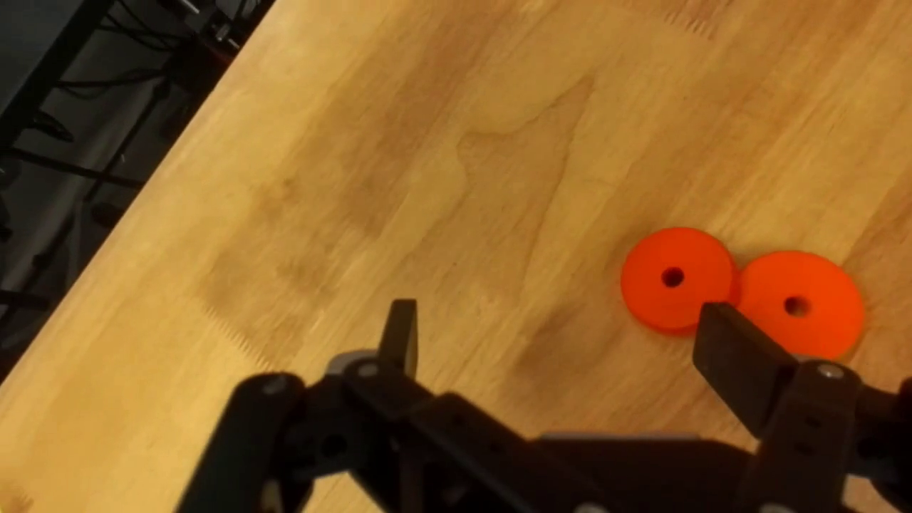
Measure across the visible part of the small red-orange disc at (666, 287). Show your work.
Real span ≈ 3.7 cm
Endpoints: (631, 313), (723, 245)
Span in pixels = √((723 - 631)² + (313 - 245)²) = 114 px
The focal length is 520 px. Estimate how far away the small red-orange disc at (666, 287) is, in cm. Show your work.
Distance = focal length · real span / span in pixels = 520 · 3.7 / 114 = 16.9 cm
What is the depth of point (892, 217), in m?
0.170
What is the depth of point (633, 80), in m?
0.212
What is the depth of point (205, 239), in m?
0.266
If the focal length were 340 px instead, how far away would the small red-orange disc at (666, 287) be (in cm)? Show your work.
Distance = focal length · real span / span in pixels = 340 · 3.7 / 114 = 11.0 cm
